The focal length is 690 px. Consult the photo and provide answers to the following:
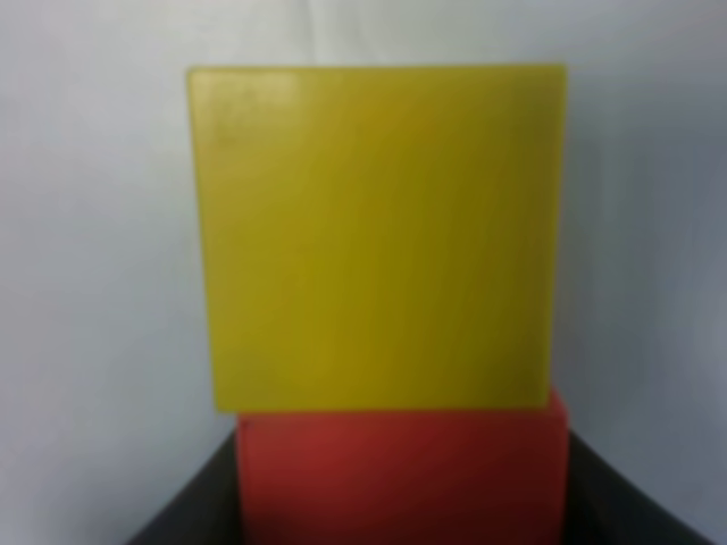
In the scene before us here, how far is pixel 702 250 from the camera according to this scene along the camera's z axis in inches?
4.30

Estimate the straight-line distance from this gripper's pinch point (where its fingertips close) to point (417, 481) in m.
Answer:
0.030

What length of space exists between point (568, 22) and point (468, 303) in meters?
0.047

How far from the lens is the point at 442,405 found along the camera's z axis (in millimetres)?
87

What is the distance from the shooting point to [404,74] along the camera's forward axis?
75 millimetres

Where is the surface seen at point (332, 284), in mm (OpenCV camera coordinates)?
(-4, 1, 82)

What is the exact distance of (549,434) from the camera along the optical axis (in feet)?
0.295

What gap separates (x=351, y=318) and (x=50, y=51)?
62mm

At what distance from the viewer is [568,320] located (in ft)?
0.370

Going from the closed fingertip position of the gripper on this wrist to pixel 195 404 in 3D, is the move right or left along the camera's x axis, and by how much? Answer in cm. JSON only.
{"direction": "left", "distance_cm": 3.1}

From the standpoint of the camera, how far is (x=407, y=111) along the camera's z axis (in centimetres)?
7.7

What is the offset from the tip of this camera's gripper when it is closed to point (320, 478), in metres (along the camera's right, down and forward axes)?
(-0.008, -0.003, -0.030)

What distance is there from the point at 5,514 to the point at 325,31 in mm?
98

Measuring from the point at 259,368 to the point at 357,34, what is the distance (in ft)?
0.171

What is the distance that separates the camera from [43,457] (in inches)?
4.63

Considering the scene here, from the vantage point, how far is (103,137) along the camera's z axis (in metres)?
0.104

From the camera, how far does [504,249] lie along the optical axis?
0.082 meters

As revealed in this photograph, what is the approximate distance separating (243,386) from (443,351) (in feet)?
0.083

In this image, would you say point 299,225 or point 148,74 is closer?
point 299,225

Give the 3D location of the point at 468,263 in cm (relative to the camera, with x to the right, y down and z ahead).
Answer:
(1.2, -0.1, 8.2)

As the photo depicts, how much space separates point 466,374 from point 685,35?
0.060m

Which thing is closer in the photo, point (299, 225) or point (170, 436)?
point (299, 225)

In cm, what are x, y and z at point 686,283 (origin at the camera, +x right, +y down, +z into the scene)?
(5.1, 0.2, 11.1)

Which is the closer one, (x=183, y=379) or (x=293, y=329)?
(x=293, y=329)
